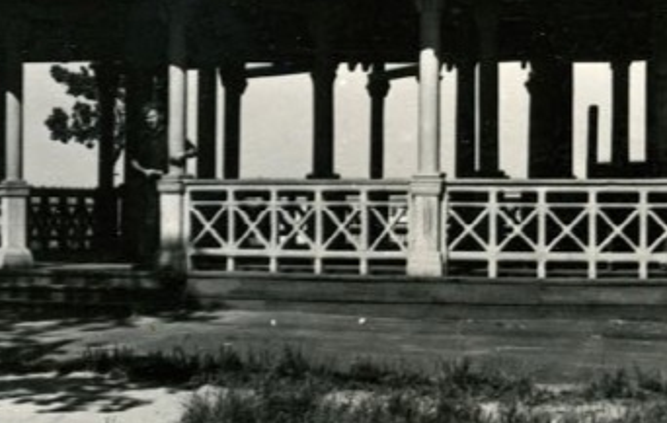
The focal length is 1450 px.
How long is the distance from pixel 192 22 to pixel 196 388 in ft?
23.3

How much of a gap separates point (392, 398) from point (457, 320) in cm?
586

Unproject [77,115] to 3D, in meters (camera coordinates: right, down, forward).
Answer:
(-9.31, -3.45, 52.23)

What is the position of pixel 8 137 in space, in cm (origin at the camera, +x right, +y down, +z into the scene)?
(-398, -90, 1755)

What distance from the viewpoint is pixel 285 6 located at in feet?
63.0

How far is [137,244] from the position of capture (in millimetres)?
21215

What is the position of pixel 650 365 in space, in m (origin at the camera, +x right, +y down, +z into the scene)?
(2.47, 1.20, 11.93)

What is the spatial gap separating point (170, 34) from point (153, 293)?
9.76 feet

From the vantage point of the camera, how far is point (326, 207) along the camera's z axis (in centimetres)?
1586

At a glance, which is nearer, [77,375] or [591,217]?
[77,375]

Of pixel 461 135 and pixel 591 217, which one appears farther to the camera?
pixel 461 135

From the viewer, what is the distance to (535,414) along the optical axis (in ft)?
29.9

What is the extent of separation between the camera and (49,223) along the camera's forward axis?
22.6 meters

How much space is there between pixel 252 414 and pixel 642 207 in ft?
24.9

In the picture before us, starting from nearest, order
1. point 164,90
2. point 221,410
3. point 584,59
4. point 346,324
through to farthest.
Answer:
point 221,410 → point 346,324 → point 164,90 → point 584,59

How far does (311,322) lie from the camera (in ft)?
48.3

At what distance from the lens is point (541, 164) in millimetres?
22661

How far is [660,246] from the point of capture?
17.7 meters

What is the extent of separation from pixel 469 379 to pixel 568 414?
1.43 metres

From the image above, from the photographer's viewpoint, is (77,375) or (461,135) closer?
(77,375)

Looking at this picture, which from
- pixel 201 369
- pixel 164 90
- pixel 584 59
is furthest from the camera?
pixel 584 59

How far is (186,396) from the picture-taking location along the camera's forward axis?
1013 cm

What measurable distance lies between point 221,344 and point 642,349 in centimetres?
365
